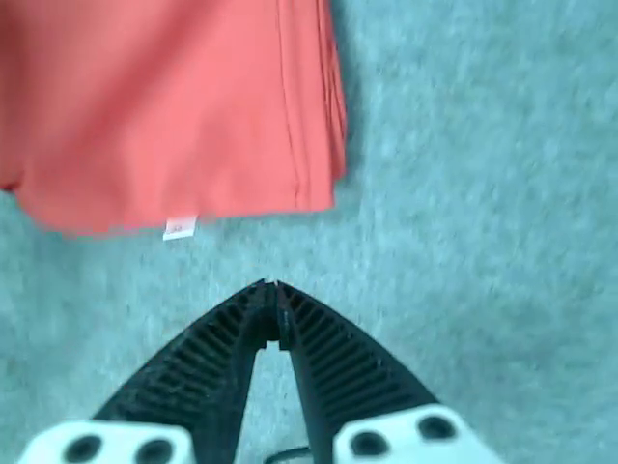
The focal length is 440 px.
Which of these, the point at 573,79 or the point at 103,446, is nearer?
the point at 103,446

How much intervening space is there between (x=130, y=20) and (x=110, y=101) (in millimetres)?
38

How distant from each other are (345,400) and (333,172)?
14.6 centimetres

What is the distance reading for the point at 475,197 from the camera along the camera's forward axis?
0.23m

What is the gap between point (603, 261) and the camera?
0.772ft

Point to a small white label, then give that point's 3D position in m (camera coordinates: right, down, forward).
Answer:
[178,228], at (-0.068, 0.001, 0.239)

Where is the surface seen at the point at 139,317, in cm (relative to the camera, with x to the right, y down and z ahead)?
(-9.5, 5.3, 25.5)

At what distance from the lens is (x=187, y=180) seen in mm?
222

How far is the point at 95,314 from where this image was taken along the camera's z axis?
256mm

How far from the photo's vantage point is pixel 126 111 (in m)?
0.21

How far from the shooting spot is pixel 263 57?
20.4 cm

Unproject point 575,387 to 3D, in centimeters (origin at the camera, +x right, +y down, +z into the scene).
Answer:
(15.9, 9.4, 25.6)

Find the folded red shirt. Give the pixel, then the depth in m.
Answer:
(164, 105), 0.213 m

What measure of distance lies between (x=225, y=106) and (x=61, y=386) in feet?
0.66

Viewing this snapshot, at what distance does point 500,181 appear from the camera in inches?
8.90

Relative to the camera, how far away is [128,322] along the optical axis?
25.6 cm

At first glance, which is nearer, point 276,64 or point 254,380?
point 276,64

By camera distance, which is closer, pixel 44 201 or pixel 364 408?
pixel 364 408

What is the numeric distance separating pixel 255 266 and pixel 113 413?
6.45 inches
